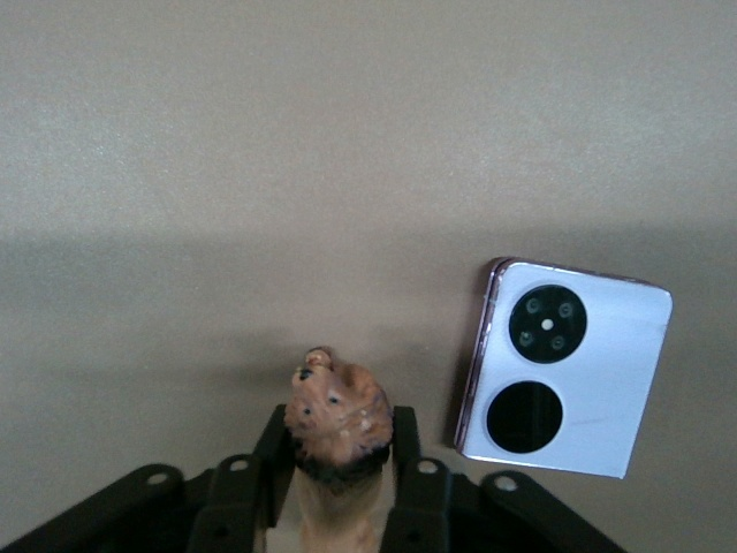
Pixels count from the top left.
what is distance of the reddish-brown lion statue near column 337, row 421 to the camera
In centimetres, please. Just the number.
12.3

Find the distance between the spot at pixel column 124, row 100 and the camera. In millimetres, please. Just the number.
168

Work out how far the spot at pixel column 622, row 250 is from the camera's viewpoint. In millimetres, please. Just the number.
186

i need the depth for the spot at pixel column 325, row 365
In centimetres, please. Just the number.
13.1

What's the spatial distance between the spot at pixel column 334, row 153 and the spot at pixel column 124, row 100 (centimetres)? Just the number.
8.2

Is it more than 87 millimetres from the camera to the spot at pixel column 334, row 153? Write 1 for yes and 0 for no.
1

